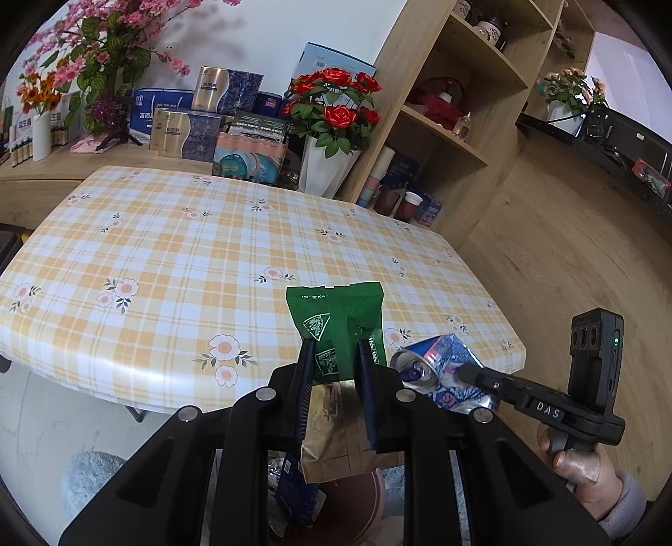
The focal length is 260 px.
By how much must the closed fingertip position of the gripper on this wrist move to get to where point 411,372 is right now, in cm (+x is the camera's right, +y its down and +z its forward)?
(7.4, 5.4, 9.7)

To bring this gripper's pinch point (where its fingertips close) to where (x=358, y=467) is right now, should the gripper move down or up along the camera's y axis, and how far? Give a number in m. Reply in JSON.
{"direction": "down", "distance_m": 0.050}

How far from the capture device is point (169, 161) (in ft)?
2.142

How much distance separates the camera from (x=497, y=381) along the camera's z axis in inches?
6.91

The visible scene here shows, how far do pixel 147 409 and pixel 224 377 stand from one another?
0.360 feet

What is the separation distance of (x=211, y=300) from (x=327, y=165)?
1.758 ft

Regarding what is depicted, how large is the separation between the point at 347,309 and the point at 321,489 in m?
0.618

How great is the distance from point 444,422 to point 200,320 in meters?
0.315

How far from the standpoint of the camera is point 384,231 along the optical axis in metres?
0.730

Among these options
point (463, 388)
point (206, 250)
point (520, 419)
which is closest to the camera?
point (463, 388)

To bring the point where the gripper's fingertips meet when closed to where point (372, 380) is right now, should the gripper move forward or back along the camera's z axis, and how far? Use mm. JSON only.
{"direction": "back", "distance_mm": 42}

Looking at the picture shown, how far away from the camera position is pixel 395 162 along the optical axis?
3.232ft

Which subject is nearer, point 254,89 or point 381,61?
point 254,89

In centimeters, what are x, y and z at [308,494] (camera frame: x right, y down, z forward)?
(-4.9, 41.6, 37.1)

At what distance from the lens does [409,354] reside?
0.731 feet

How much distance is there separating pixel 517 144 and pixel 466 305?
26.34 inches

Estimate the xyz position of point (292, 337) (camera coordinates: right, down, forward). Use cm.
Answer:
(-5.6, 7.9, 34.2)

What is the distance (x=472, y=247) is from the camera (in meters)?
0.938

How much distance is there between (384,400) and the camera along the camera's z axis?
0.254ft

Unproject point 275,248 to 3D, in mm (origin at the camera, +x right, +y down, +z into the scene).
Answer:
(-110, -58, 473)

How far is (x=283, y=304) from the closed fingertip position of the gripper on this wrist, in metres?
0.260

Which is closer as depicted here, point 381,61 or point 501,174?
point 381,61

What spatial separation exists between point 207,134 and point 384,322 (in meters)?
0.766

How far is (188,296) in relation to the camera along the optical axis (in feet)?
1.043

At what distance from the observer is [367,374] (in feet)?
0.303

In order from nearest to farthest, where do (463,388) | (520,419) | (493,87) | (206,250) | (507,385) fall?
(507,385) → (463,388) → (206,250) → (520,419) → (493,87)

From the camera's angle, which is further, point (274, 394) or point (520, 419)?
point (520, 419)
